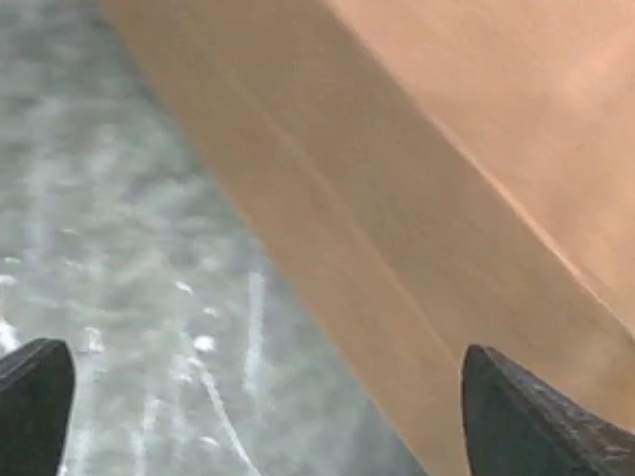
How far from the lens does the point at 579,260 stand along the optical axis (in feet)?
0.618

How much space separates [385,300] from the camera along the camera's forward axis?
0.273 meters

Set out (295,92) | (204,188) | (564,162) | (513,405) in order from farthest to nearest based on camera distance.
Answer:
(204,188)
(295,92)
(564,162)
(513,405)

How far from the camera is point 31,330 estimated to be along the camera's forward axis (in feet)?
1.232

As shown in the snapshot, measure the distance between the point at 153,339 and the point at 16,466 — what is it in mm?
279

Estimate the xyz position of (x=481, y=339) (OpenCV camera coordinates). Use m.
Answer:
(0.044, 0.028, 0.233)

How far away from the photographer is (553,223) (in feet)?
0.632

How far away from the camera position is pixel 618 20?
21.6 cm

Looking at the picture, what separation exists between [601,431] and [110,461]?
31.9cm

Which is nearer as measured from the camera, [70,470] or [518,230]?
[518,230]

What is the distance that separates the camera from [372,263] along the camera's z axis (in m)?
0.271

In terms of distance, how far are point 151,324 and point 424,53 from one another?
0.227 m

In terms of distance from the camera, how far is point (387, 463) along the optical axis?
0.446 m

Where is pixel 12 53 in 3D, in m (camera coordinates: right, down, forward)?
(-0.137, -0.083, 0.381)

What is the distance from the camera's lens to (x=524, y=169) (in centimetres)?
19.9

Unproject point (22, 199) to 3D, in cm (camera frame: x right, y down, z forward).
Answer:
(-13.1, -1.7, 37.8)

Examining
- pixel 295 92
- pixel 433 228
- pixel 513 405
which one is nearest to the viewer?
pixel 513 405

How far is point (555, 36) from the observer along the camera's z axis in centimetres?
21.5

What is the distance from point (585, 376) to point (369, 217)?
83mm

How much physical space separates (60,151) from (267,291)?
11.9cm

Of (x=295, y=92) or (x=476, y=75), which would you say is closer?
(x=476, y=75)

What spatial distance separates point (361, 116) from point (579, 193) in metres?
0.068

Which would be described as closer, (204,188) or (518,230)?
(518,230)
